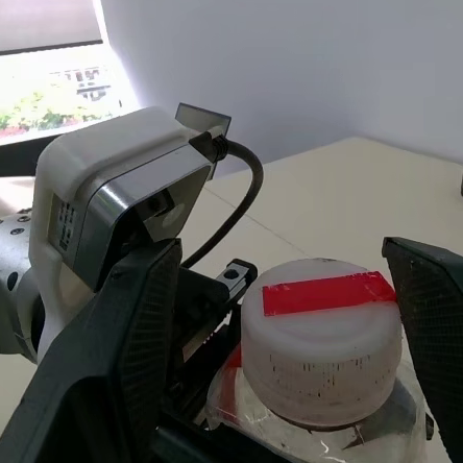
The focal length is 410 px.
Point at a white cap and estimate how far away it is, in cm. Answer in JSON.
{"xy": [321, 366], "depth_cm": 8.5}
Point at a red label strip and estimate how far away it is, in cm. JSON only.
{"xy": [363, 288], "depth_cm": 9.6}
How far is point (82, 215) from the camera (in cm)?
11.0
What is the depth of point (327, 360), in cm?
8.5
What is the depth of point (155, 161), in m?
0.110
